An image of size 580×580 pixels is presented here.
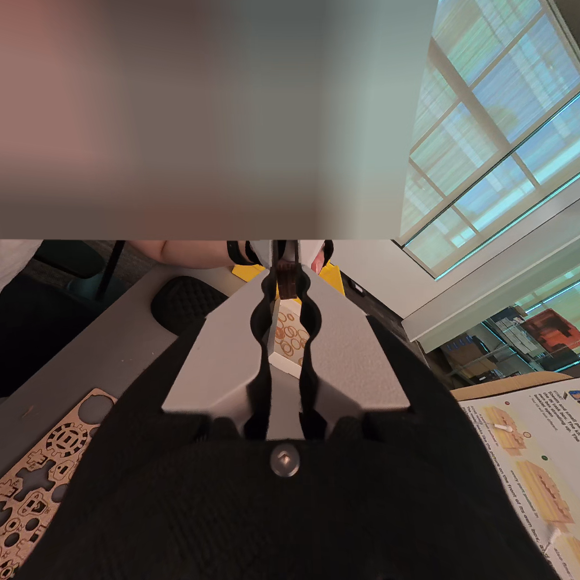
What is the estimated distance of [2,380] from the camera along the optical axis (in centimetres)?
35.2

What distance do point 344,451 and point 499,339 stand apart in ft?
15.80

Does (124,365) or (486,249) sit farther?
(486,249)

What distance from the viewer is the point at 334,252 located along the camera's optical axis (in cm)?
314.1

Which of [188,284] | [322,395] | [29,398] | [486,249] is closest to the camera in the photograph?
[322,395]

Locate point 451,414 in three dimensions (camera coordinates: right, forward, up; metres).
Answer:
(0.041, 0.062, -0.032)

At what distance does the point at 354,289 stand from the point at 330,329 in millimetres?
3275

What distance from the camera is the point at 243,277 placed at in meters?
0.58

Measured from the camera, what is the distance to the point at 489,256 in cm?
307.2

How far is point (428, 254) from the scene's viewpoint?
3.19 m

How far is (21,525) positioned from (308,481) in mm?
297

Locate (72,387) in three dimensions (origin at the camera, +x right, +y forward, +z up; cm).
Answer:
(-23.7, 26.7, -10.6)

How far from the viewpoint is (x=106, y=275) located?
986 mm

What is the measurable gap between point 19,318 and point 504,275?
12.471 ft

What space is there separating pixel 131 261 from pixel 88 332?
1190mm

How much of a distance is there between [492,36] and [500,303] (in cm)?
263.5

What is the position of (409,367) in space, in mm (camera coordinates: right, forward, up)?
(36, 75, -23)

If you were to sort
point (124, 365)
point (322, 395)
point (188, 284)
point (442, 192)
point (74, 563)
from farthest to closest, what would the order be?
1. point (442, 192)
2. point (188, 284)
3. point (124, 365)
4. point (322, 395)
5. point (74, 563)

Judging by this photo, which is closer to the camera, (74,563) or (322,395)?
(74,563)

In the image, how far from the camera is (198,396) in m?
0.07

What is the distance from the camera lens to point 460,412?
6.3 centimetres

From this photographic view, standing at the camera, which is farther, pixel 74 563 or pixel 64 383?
pixel 64 383

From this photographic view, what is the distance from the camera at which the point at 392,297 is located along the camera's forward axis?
349.6 cm
